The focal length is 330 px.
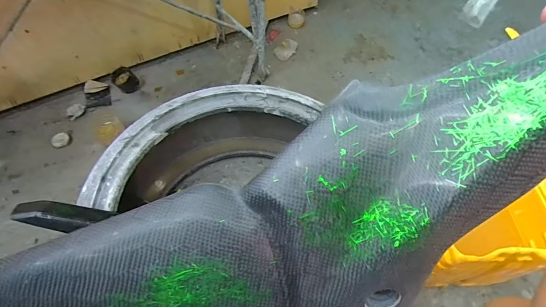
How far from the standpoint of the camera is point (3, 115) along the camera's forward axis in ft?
3.09

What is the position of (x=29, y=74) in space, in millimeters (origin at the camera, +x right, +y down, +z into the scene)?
(-684, -222, 915)

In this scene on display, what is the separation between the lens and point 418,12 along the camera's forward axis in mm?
1287

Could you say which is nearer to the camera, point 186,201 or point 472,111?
point 472,111

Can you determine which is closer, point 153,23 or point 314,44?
point 153,23

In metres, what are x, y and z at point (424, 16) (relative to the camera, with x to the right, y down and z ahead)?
(0.590, -0.537, 1.271)

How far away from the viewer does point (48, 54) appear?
36.05 inches

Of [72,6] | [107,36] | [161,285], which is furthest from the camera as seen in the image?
[107,36]

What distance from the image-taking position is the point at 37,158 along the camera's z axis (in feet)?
2.92

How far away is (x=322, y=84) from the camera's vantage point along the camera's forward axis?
3.543ft

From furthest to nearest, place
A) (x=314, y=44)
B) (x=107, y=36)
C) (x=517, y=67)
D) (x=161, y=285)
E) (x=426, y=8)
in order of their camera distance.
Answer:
(x=426, y=8), (x=314, y=44), (x=107, y=36), (x=161, y=285), (x=517, y=67)

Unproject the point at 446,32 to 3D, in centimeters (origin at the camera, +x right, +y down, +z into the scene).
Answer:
(64.3, -45.1, 120.8)

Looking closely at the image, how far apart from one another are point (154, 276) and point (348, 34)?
3.901ft

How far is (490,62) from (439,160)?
58 millimetres

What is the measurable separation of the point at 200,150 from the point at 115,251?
68.2 cm

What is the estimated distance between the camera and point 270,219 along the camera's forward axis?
20.3 cm

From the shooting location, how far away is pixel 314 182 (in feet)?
0.64

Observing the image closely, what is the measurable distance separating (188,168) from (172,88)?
330 millimetres

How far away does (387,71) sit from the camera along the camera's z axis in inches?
43.72

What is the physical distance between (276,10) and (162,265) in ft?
3.77

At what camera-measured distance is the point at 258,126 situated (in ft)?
2.88

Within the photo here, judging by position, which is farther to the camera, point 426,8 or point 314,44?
point 426,8
